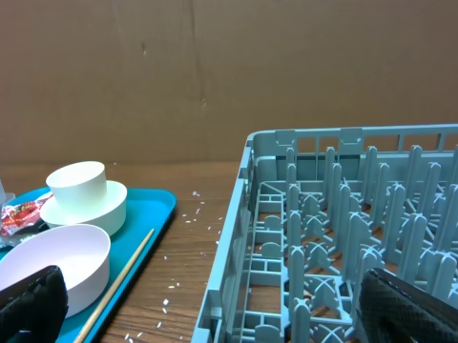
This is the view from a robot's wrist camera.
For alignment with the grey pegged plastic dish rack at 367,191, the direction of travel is right.
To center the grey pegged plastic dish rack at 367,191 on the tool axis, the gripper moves 220 millimeters to the right and 138 millimeters down.
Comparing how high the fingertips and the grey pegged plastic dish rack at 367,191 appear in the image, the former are lower.
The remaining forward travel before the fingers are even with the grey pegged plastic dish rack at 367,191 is 317 millimeters.
